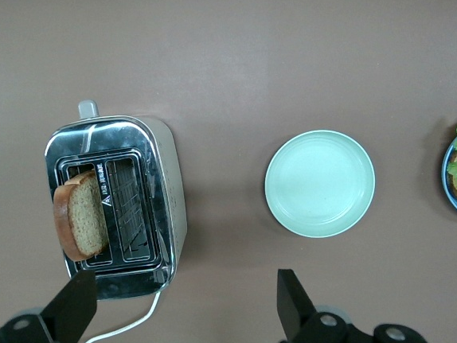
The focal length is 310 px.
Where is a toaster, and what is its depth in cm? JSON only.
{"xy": [129, 151], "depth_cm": 39.4}
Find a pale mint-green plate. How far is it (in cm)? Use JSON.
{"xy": [320, 173], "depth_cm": 56.9}
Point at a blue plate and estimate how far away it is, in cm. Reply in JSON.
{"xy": [446, 160], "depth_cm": 55.0}
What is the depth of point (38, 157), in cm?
58.5
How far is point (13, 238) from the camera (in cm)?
60.6
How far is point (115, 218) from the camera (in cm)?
41.1
